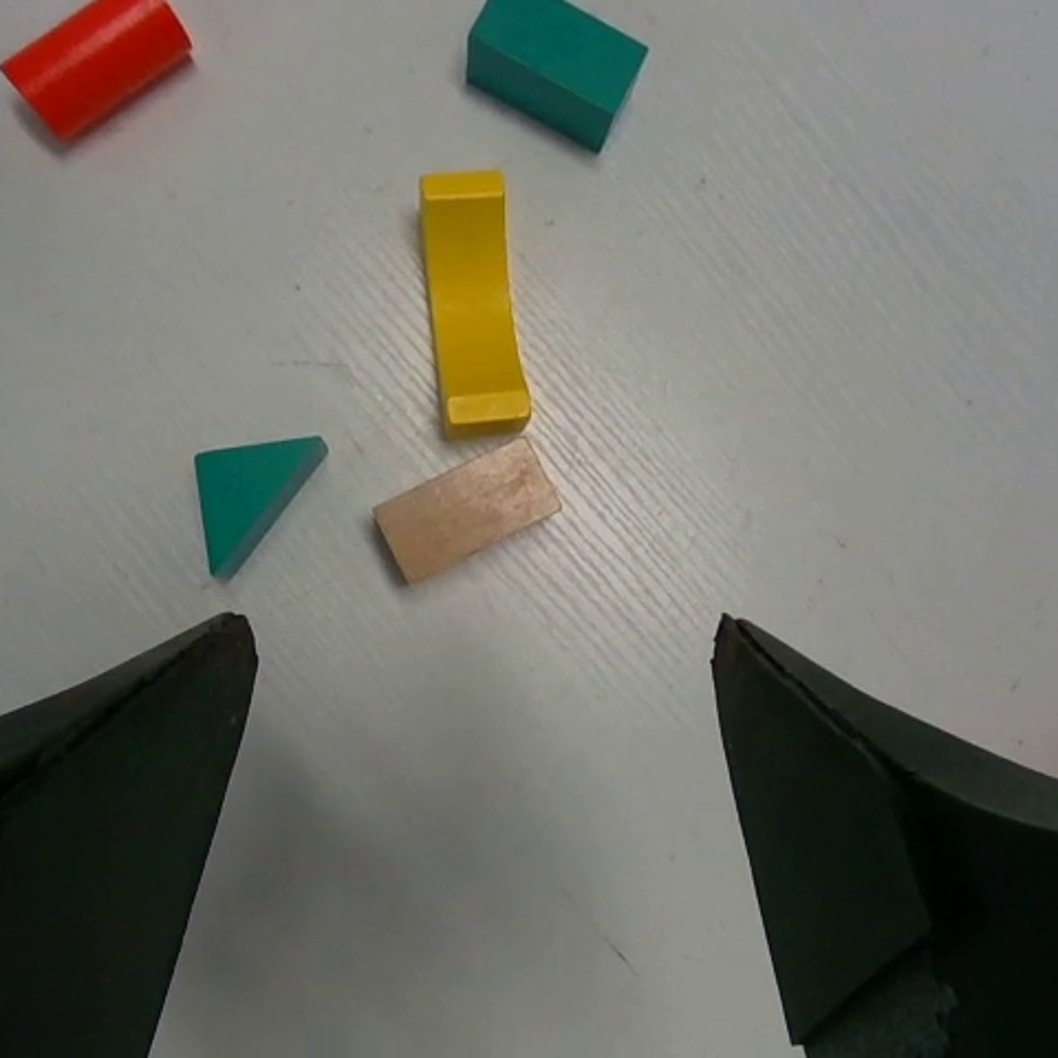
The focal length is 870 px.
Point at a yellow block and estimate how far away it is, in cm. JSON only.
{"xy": [486, 397], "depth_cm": 25.1}
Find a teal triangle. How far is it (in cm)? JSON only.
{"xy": [250, 483], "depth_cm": 24.1}
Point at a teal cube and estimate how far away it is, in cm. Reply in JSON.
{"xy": [545, 56], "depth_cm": 25.8}
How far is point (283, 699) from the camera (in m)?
0.263
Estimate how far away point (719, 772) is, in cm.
27.7
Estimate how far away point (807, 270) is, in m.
0.289
